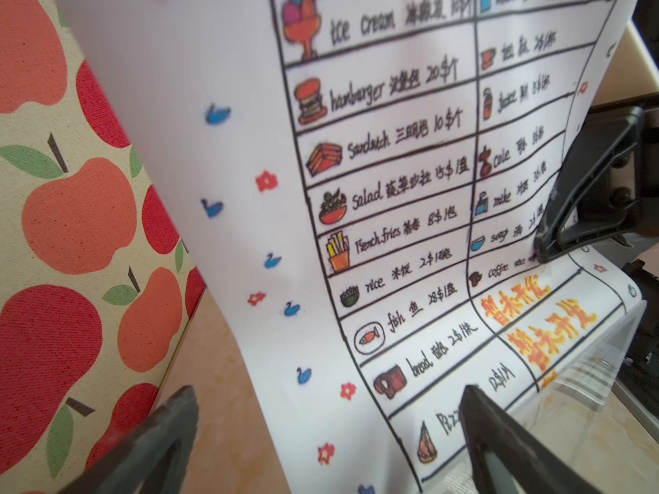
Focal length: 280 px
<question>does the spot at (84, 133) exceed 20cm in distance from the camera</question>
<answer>yes</answer>
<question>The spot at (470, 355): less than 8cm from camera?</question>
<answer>no</answer>
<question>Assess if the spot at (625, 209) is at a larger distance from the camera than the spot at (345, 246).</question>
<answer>yes</answer>
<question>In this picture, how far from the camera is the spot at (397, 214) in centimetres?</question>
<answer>about 10.2cm</answer>
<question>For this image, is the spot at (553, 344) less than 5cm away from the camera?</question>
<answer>no</answer>
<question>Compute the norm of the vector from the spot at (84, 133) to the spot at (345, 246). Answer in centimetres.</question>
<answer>about 48.4cm</answer>
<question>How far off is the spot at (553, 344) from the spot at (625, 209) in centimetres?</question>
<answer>about 8.0cm</answer>
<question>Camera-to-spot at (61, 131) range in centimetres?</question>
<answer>about 35.7cm</answer>
